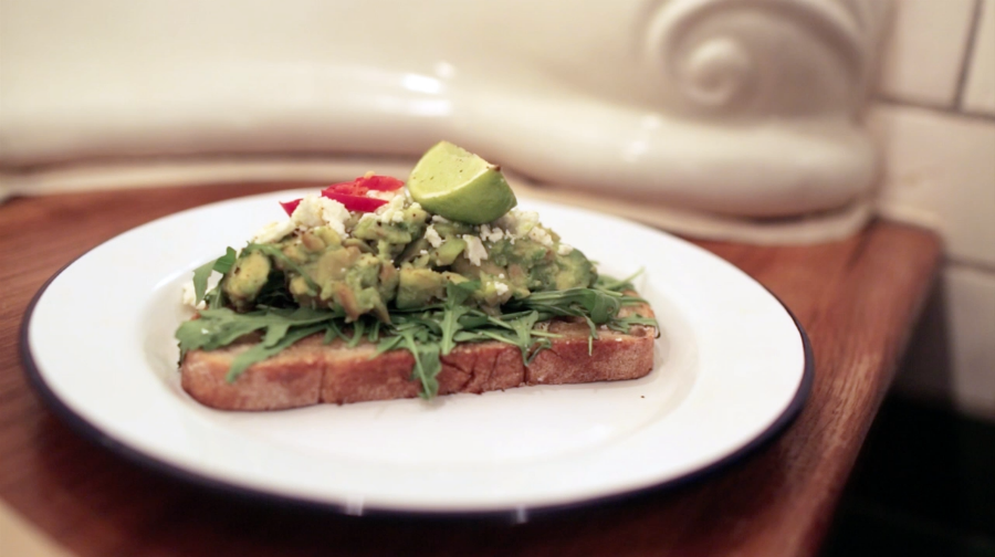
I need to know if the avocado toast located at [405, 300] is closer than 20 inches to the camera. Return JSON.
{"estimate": true}
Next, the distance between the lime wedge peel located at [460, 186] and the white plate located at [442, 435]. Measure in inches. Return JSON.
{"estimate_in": 3.3}
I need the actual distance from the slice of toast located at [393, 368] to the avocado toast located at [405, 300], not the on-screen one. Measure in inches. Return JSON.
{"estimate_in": 0.9}
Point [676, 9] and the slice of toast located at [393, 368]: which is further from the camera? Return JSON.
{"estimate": "point [676, 9]"}
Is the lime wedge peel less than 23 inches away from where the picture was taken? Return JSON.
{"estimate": true}
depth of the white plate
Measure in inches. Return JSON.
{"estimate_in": 13.6}
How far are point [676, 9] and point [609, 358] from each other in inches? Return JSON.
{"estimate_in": 7.9}
